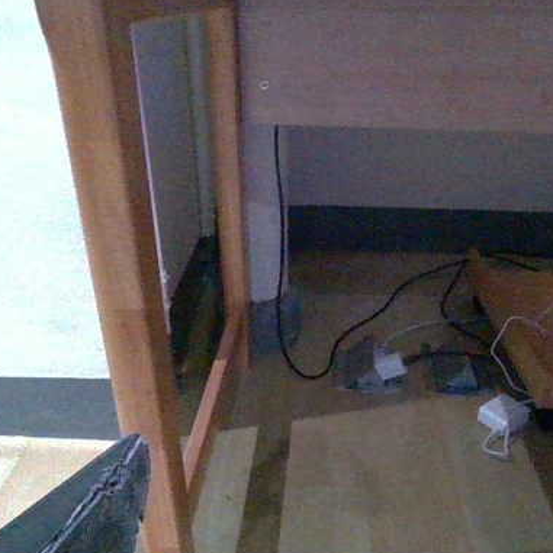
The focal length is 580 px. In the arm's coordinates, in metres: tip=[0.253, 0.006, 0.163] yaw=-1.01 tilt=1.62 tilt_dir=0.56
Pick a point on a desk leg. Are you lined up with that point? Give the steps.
Desk leg: pixel (124, 272)
Where the gripper would land if it went straight down: below the image
Error right in the image ≈ -0.146 m
Error up in the image ≈ 0.303 m
Image right, in the arm's axes = (cos(yaw), sin(yaw)) = (cos(-1.01), sin(-1.01)) = (0.532, -0.847)
Image up, in the arm's axes = (-sin(yaw), cos(yaw)) = (0.847, 0.532)
Move = error right · image right + error up · image up = -0.146 · (0.532, -0.847) + 0.303 · (0.847, 0.532) = (0.179, 0.285) m
Target = tip + move = (0.253, 0.006) + (0.179, 0.285) = (0.432, 0.291) m
Distance to move = √(0.179² + 0.285²) = 0.337 m
Lined up (within 0.02 m)? 0.337 ≥ 0.02, so no
